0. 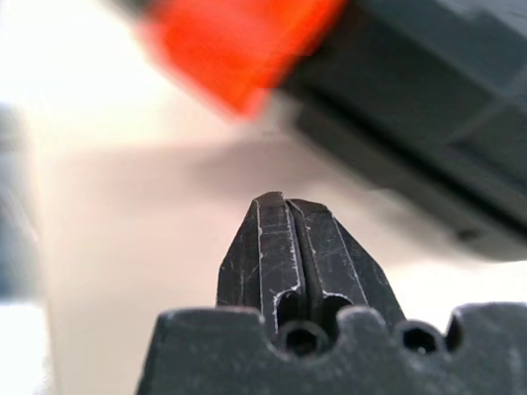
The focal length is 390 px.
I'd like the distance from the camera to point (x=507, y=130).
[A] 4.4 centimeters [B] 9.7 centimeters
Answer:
[B] 9.7 centimeters
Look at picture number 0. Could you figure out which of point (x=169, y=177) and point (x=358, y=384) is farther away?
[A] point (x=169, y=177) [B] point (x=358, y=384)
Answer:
[A] point (x=169, y=177)
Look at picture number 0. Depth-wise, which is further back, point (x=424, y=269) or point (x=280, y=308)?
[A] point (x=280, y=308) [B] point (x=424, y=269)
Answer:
[B] point (x=424, y=269)
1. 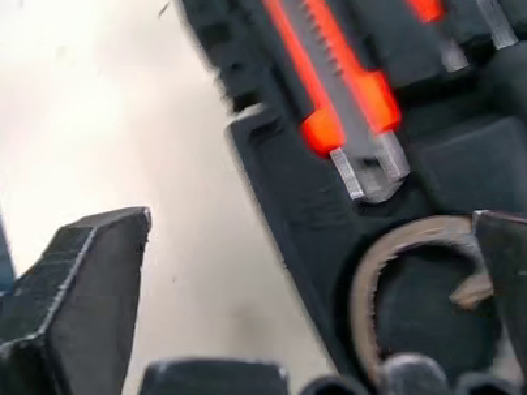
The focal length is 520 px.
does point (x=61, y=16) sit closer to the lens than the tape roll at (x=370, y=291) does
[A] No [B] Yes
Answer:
[A] No
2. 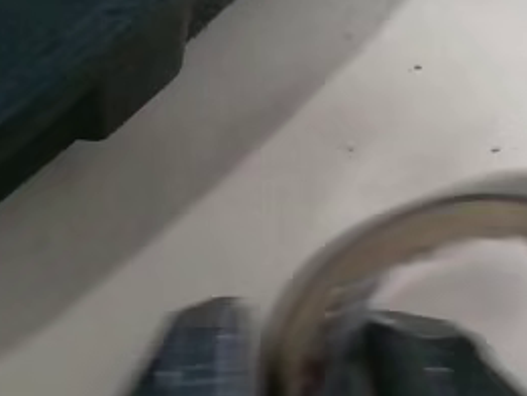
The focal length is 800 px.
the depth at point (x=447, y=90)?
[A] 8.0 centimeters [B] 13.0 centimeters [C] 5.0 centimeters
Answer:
[B] 13.0 centimeters
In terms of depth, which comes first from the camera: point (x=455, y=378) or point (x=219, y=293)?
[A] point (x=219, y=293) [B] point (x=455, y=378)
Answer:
[B] point (x=455, y=378)
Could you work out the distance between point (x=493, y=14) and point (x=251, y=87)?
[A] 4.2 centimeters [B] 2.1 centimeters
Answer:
[A] 4.2 centimeters
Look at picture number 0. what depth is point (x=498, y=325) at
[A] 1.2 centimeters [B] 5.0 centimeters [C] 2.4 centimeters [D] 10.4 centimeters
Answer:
[B] 5.0 centimeters
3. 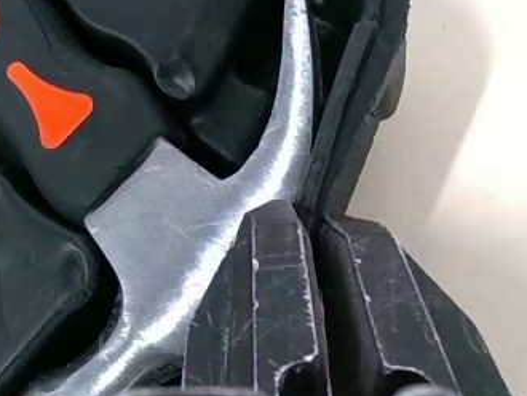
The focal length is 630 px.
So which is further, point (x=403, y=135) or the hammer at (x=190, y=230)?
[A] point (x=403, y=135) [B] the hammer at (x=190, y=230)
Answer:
[A] point (x=403, y=135)
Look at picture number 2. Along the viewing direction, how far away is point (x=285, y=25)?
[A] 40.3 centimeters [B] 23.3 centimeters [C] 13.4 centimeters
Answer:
[C] 13.4 centimeters
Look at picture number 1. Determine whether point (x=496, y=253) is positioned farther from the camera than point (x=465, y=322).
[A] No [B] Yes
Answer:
[A] No
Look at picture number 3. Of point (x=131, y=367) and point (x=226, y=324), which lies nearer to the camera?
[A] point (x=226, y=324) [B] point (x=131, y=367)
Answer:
[A] point (x=226, y=324)
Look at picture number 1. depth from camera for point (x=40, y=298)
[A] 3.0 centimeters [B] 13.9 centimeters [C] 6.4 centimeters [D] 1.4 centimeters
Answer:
[C] 6.4 centimeters
